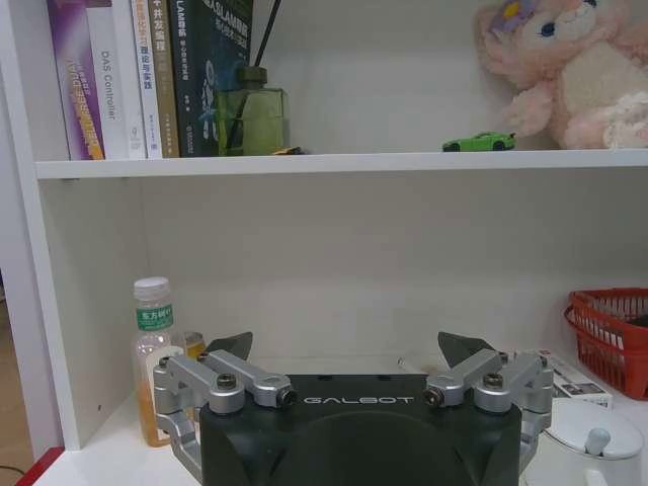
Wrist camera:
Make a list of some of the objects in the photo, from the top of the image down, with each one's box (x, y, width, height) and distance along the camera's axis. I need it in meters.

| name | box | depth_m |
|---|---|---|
| pink plush toy | [478, 0, 170, 149] | 0.532 |
| book | [169, 0, 84, 157] | 0.496 |
| book | [48, 0, 56, 160] | 0.443 |
| book | [149, 0, 31, 158] | 0.454 |
| book | [132, 0, 31, 159] | 0.457 |
| book | [112, 0, 35, 159] | 0.441 |
| book | [86, 0, 42, 159] | 0.441 |
| green glass bottle | [217, 67, 73, 89] | 0.517 |
| green toy car | [442, 132, 73, 20] | 0.462 |
| small glass jar | [134, 277, 51, 171] | 0.473 |
| red plastic basket | [565, 289, 83, 112] | 0.561 |
| white box | [525, 349, 88, 60] | 0.570 |

